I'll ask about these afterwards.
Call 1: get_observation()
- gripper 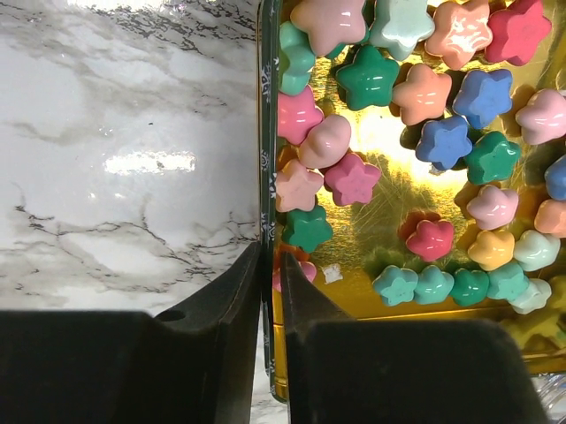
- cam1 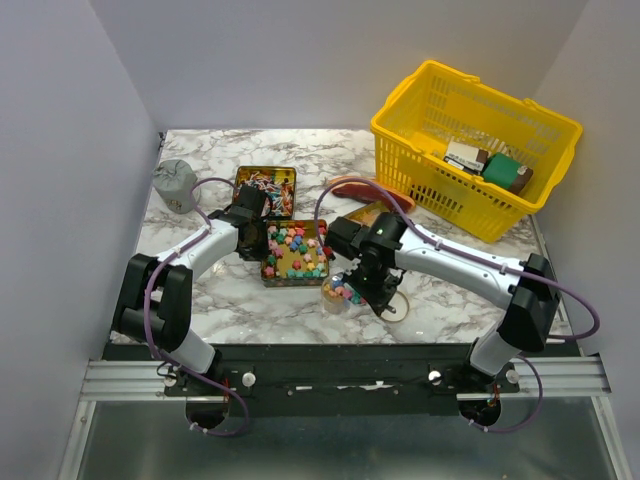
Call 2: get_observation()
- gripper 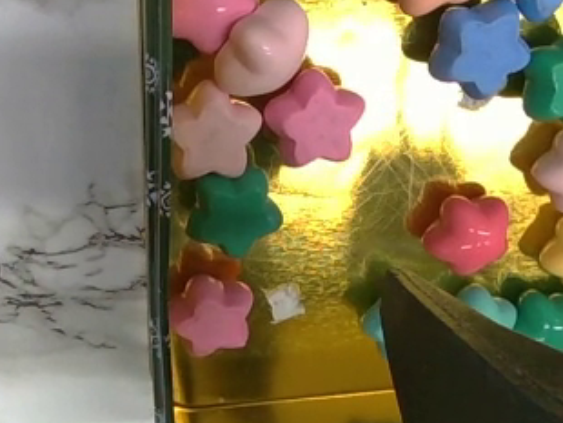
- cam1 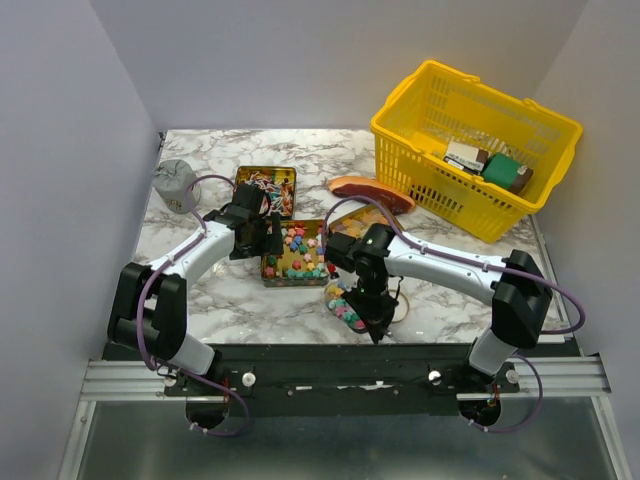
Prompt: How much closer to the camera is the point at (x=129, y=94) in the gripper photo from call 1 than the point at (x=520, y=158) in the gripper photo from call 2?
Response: 6.4 centimeters

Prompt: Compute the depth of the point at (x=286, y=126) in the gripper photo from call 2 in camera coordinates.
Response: 16.5 centimeters

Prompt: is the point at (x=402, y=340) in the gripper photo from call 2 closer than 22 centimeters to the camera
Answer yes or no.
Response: yes

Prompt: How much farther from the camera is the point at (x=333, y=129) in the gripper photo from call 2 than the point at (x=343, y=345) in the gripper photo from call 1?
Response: 13.6 centimeters

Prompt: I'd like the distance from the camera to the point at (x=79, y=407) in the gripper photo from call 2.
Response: 21.2 centimeters

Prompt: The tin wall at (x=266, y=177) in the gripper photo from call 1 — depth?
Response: 10.9 centimeters

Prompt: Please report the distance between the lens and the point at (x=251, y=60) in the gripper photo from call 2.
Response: 15.2 centimeters

